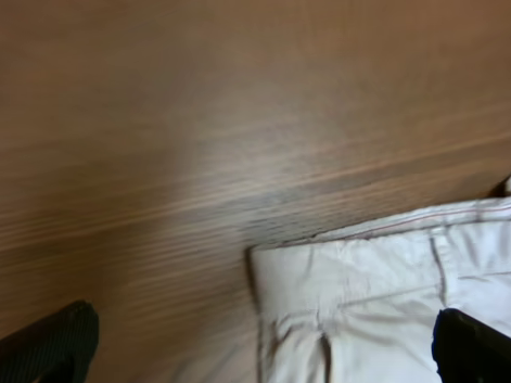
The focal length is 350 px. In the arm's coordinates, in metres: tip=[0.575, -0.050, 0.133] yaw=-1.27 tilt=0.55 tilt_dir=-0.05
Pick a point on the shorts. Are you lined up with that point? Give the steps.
Shorts: at (507, 258)
Where the gripper would land: (223, 260)
Offset right in the image ≈ 0.218 m
Offset up in the image ≈ -0.003 m
Image right, in the arm's axes = (cos(yaw), sin(yaw)) = (cos(-1.27), sin(-1.27)) = (0.296, -0.955)
Image up, in the arm's axes = (-sin(yaw), cos(yaw)) = (0.955, 0.296)
Move = offset right × image right + offset up × image up = 0.218 × (0.296, -0.955) + (-0.003) × (0.955, 0.296) = (0.062, -0.209) m
New position = tip + move = (0.575, -0.050) + (0.062, -0.209) = (0.637, -0.259) m
Length of the move = √(0.062² + (-0.209)²) = 0.218 m
Lined up (within 0.02 m)? 0.218 ≥ 0.02, so no
